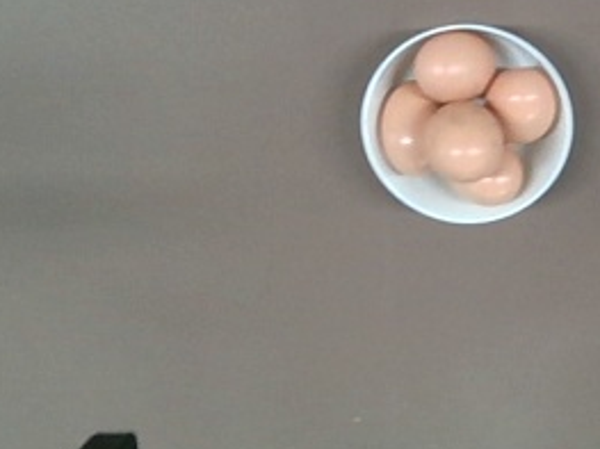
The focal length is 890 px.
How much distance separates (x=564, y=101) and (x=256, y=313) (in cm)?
26.3

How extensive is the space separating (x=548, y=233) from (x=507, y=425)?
0.496 feet

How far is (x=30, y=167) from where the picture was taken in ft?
2.026

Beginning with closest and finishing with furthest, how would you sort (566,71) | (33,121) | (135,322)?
(566,71) → (33,121) → (135,322)

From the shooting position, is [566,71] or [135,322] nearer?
[566,71]

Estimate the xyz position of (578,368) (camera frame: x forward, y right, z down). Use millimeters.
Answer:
(590, 189, 99)

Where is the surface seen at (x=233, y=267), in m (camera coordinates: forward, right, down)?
(0.616, -0.042, 0.028)

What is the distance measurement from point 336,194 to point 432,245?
70mm

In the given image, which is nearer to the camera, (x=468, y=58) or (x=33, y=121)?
(x=468, y=58)

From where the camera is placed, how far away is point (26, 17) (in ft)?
1.880

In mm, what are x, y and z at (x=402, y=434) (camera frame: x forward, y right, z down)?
(644, 75, 149)

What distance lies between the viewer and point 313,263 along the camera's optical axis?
601 millimetres

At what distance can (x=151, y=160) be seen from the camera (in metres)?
0.595

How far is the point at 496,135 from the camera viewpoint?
468 mm

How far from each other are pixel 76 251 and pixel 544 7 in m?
0.353

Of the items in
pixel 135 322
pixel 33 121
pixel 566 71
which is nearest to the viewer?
pixel 566 71

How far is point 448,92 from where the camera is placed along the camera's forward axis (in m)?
0.478

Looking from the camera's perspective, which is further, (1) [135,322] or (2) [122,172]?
(1) [135,322]

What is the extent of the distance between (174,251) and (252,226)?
0.191 ft

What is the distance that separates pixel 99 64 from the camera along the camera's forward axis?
22.65 inches

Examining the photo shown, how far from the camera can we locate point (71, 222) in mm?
628

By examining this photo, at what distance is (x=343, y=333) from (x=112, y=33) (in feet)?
0.811

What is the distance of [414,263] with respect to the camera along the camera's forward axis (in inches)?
23.03
